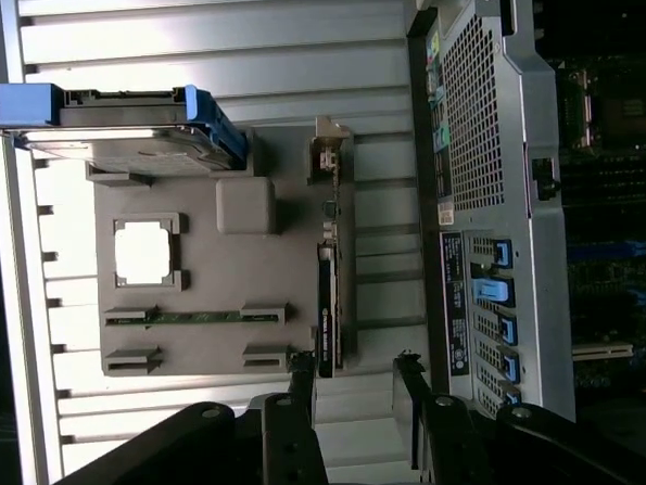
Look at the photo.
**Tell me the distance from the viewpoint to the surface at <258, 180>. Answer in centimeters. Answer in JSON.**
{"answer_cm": 22.1}

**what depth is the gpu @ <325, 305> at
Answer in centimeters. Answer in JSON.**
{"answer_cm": 28.8}

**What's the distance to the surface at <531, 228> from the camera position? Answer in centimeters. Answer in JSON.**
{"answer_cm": 19.7}

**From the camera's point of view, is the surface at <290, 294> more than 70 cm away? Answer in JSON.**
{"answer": false}

